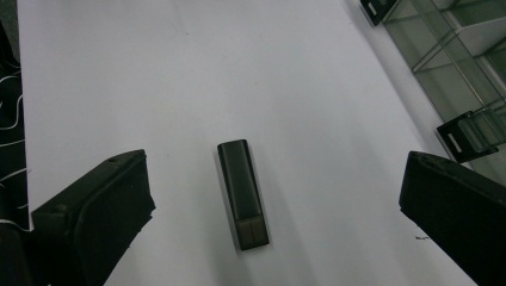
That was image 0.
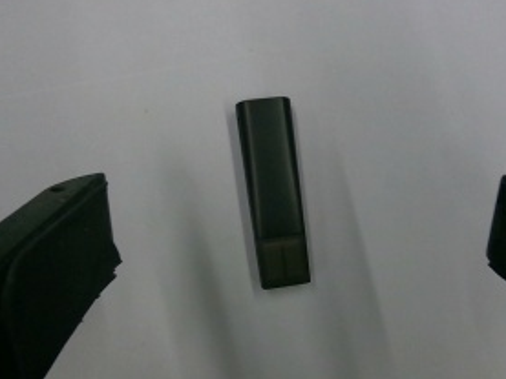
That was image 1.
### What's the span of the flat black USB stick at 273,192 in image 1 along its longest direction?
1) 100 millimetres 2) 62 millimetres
2

